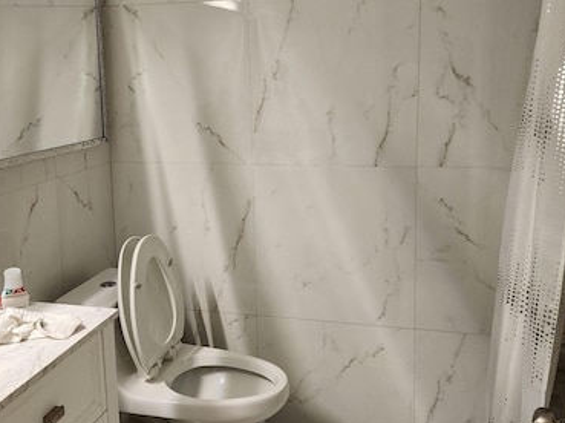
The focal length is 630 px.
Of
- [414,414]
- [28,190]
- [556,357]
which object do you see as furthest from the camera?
[414,414]

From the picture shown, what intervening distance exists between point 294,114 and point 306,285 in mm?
638

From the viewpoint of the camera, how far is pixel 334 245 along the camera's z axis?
2.31m

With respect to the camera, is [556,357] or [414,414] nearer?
[556,357]

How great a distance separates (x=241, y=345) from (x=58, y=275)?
2.46ft

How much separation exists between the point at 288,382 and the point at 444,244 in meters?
0.73

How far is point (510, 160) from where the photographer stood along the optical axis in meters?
2.09

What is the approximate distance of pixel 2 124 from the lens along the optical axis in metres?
1.83

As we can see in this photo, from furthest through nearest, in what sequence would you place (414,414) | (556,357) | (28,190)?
(414,414) → (28,190) → (556,357)

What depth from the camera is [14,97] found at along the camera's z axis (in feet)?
6.20

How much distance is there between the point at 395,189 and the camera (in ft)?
7.25

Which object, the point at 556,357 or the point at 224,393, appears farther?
the point at 224,393

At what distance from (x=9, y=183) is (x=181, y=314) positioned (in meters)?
0.75

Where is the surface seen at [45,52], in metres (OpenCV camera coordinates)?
(-0.77, -0.52, 2.02)

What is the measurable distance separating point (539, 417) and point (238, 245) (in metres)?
1.61

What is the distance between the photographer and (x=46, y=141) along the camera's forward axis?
79.9 inches

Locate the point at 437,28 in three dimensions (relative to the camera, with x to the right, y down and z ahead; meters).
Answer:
(0.51, -0.60, 2.07)

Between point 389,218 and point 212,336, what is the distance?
851mm

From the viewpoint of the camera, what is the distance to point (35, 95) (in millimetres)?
1988

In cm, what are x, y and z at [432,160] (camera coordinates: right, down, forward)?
(51, -18, 216)

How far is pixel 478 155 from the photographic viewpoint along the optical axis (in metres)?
2.11

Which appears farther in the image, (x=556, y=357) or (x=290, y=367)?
(x=290, y=367)

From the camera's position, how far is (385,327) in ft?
7.67
